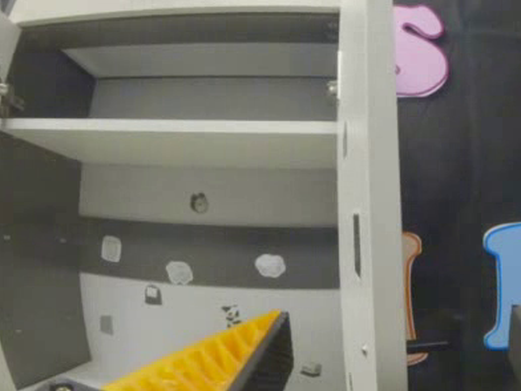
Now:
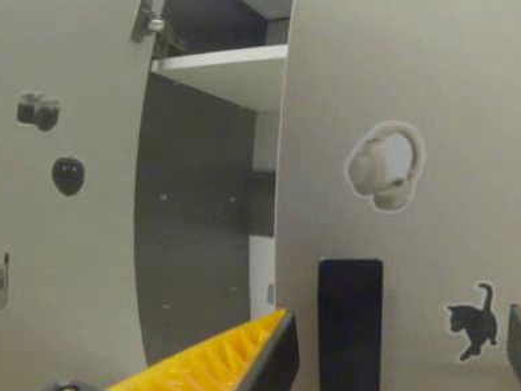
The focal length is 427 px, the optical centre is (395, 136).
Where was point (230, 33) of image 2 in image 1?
[64, 91]
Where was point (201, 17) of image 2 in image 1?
[42, 79]
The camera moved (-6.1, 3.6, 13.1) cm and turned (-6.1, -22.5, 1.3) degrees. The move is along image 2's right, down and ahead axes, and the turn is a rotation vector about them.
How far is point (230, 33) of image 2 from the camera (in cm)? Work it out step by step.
Match in image 1: (64, 91)
Lens distortion: too large to triangulate
Estimated depth ≈ 62.2 cm
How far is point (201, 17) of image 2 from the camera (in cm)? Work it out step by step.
Match in image 1: (42, 79)
Lens distortion: too large to triangulate
Estimated depth ≈ 55.1 cm
